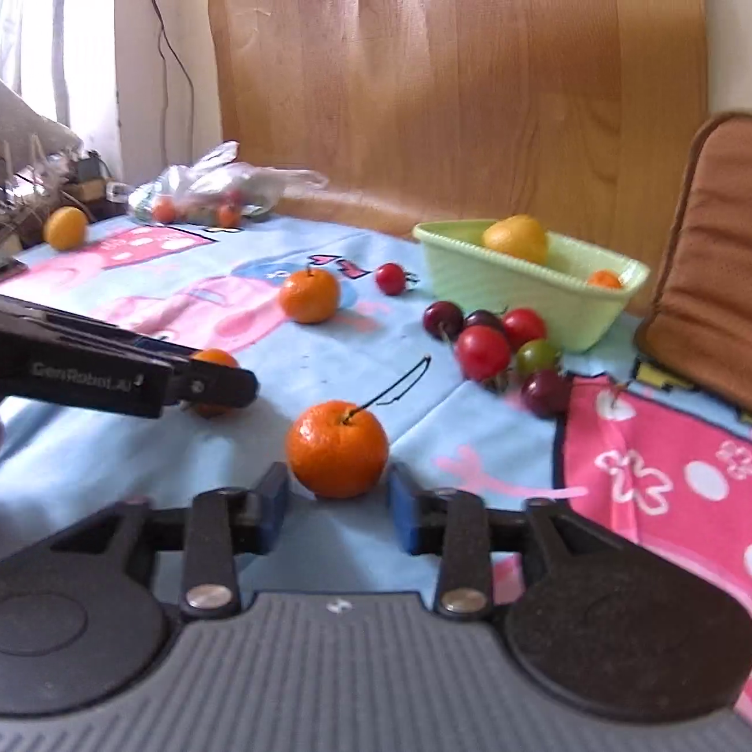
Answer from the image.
Q1. Pretend the robot grabs the pale green ribbed plastic basket located at (470, 275) and brings it to the plastic bag located at (219, 181). Does the gripper carry it left or right in the frame?
A1. left

Q2. The plastic bag located at (219, 181) stays put while the pale green ribbed plastic basket located at (470, 275) is moved to it. Is that move closer to the camera or farther from the camera?
A2. farther

Q3. In the photo, is the plastic bag located at (219, 181) further right or further left than the small orange fruit located at (335, 450)?
A3. left

Q4. Does the small orange fruit located at (335, 450) have to move farther from or closer to the camera to get to the plastic bag located at (219, 181)?
A4. farther

